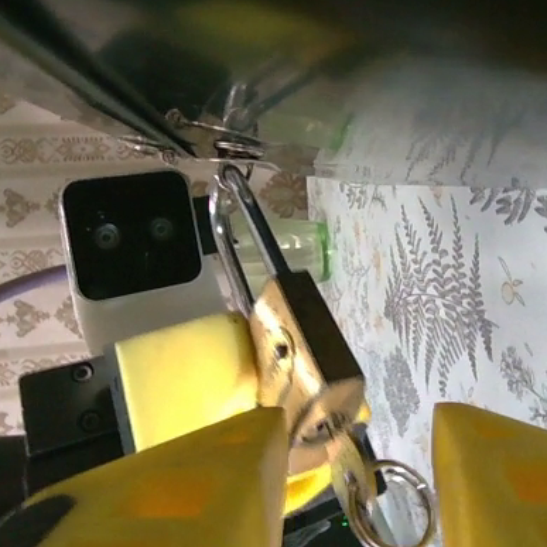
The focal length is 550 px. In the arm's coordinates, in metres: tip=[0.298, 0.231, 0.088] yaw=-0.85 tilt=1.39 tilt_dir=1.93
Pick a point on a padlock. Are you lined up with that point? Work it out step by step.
Padlock: at (310, 373)
Spot straight below the gripper: (360, 431)
Offset right in the image ≈ 0.000 m
Offset up in the image ≈ 0.011 m
Image right, in the arm's axes = (cos(yaw), sin(yaw)) = (cos(-0.85), sin(-0.85)) = (0.660, -0.751)
Image up, in the arm's axes = (-sin(yaw), cos(yaw)) = (0.751, 0.660)
Move = offset right × image right + offset up × image up = 0.000 × (0.660, -0.751) + 0.011 × (0.751, 0.660) = (0.008, 0.007) m
Goal = tip + move = (0.298, 0.231) + (0.008, 0.007) = (0.306, 0.238) m
Length of the move = √(0.008² + 0.007²) = 0.011 m
Lined up (within 0.02 m)? 0.011 < 0.02, so yes
